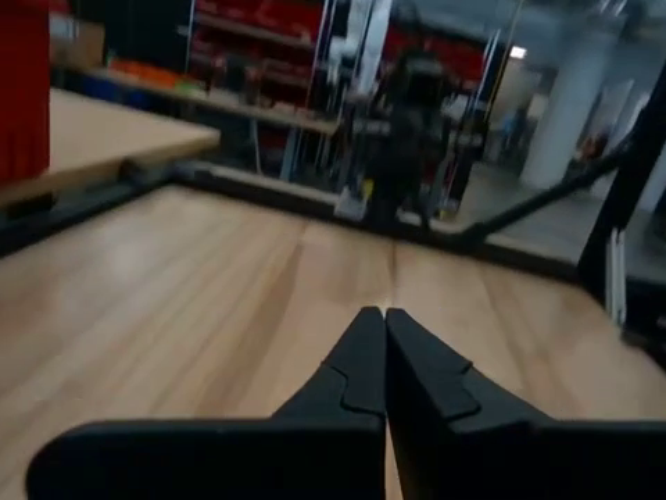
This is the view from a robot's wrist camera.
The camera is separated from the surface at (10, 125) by 49 cm.
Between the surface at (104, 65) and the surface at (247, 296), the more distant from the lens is the surface at (104, 65).
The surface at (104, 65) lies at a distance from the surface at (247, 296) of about 386 cm.
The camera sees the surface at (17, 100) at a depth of 49 cm.
